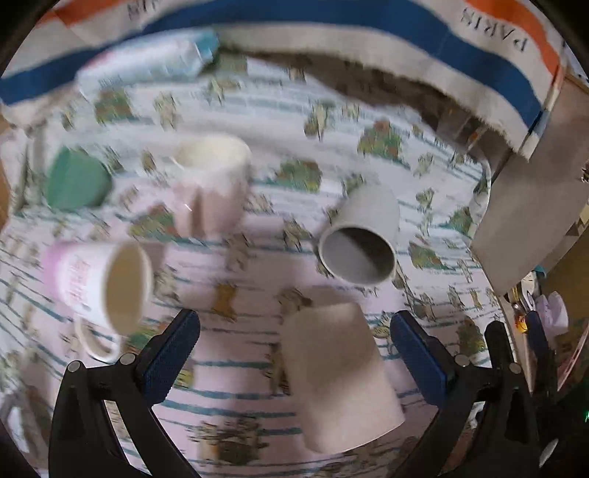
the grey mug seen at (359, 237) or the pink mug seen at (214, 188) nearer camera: The pink mug
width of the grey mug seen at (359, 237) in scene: 3 inches
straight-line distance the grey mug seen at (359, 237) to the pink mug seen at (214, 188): 8 inches
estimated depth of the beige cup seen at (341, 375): 5 inches
